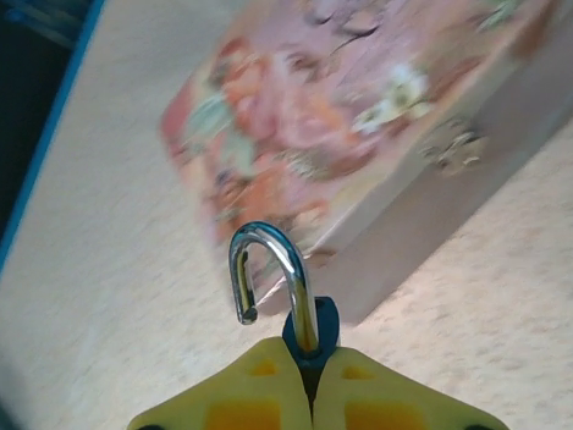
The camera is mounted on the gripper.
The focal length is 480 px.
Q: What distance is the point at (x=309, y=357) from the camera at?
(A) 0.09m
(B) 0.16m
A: A
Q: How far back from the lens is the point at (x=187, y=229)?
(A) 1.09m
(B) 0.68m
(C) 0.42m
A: C
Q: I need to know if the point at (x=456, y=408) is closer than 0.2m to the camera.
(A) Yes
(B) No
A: A
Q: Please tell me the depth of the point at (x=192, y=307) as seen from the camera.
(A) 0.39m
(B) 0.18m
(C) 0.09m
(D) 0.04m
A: A
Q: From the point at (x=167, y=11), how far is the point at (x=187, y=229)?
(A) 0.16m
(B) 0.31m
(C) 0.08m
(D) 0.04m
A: B
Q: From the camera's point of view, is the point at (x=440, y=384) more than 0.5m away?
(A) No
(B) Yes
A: A
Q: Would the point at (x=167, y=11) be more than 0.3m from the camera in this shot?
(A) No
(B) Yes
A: B
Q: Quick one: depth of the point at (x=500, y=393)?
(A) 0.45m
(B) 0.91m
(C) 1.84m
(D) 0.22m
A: D
